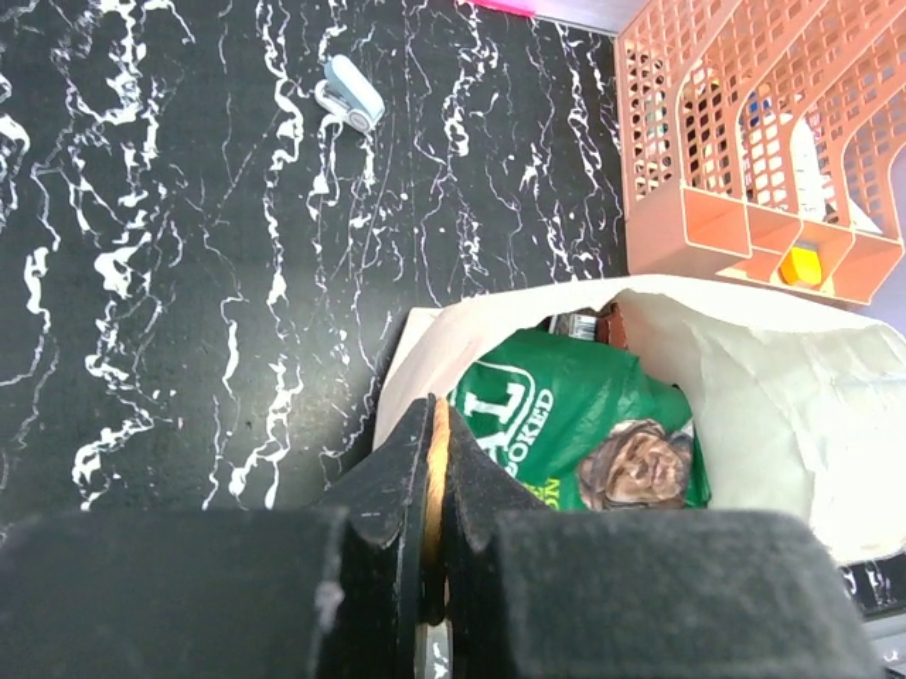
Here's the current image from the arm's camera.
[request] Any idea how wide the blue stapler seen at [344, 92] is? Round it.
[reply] Probably around 6 centimeters.
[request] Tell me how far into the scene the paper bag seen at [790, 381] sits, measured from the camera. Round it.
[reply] It's about 31 centimeters away.
